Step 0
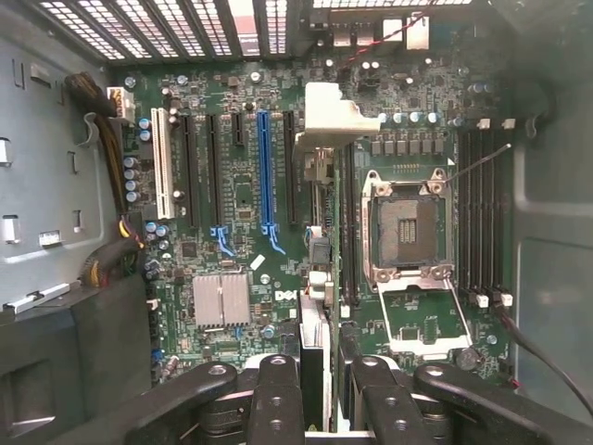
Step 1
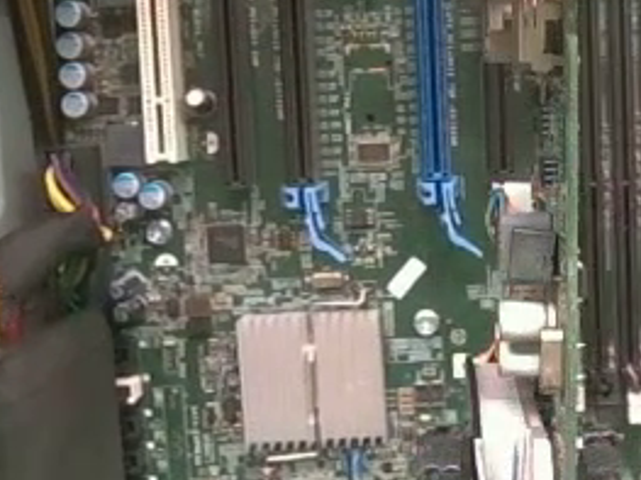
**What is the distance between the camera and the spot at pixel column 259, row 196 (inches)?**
12.1

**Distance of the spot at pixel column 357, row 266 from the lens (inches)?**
12.1

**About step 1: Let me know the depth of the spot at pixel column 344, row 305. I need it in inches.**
12.1

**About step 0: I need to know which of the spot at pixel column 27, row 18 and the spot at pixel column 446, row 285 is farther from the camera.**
spot at pixel column 446, row 285

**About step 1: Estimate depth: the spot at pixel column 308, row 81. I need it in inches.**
11.5

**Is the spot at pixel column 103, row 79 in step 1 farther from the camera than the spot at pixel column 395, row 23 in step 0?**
Yep

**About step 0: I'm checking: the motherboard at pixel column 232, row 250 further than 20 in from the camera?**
Nope

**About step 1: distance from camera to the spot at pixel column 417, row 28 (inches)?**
11.2

